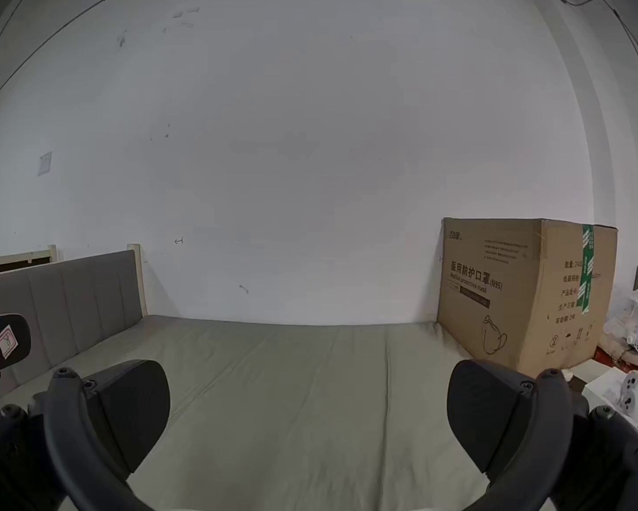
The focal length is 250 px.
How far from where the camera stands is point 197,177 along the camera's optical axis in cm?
105.1

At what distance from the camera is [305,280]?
3.661 feet

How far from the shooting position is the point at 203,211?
1.073 m

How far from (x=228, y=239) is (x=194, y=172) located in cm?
36.8

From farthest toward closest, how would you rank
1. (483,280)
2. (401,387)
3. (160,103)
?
(160,103), (483,280), (401,387)

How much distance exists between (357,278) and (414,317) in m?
0.357

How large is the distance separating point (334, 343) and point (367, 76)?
3.968 ft

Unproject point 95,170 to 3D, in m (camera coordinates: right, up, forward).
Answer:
(-1.343, 0.501, 1.035)

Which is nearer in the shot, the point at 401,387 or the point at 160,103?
the point at 401,387

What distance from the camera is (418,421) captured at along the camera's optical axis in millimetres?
486

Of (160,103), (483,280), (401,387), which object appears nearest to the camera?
(401,387)

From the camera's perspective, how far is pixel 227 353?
2.694 feet

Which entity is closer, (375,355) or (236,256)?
(375,355)

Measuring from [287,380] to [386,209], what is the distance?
799mm

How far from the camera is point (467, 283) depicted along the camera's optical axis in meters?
0.866

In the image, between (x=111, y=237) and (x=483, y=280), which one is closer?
(x=483, y=280)

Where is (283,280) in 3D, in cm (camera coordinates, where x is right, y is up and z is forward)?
(-16.1, -11.3, 111.6)

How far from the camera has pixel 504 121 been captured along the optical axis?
3.235 feet

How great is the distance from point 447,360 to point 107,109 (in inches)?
85.65

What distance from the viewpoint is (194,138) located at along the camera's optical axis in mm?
1024

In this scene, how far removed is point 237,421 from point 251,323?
25.76 inches

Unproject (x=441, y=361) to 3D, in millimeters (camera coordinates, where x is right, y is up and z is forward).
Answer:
(423, -366, 748)

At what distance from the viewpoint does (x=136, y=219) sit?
1078 mm
